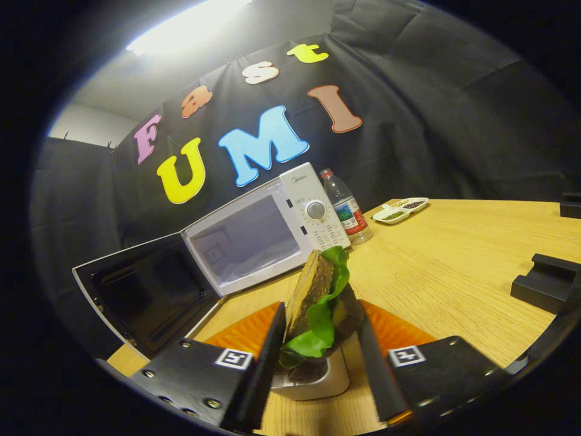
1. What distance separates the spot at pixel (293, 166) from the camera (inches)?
30.3 inches.
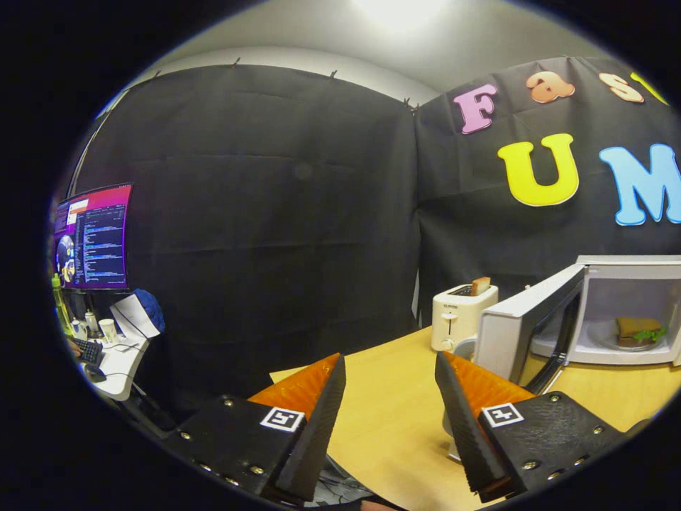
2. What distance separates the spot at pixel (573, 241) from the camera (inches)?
17.2 inches.
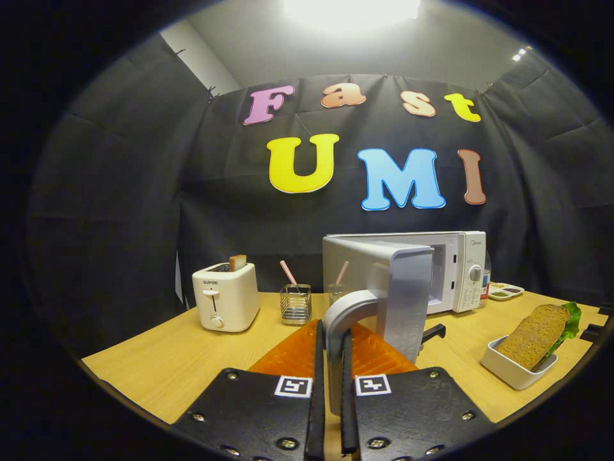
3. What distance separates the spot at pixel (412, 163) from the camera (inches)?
29.2 inches.
